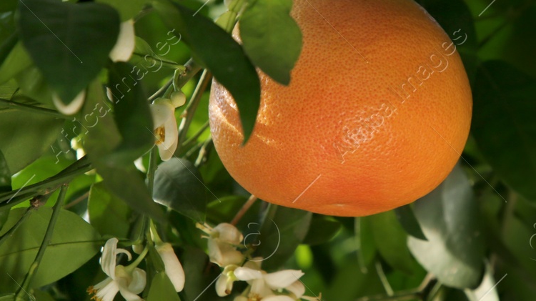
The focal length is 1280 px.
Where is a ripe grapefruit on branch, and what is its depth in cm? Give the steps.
Pixel: (351, 106)
Edge pixels: (253, 193), (440, 28)
Apparent span = sqrt((440 - 253)**2 + (193 - 28)**2) = 249 px
Physical span ~ 10.4 cm
Depth = focal length * physical span / apparent span = 1280 * 10.4 / 249 = 53.5 cm
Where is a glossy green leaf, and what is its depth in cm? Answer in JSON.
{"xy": [519, 131], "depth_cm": 63.1}
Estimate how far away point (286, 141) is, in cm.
52.8
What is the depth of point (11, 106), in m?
0.527
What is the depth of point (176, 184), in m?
0.548
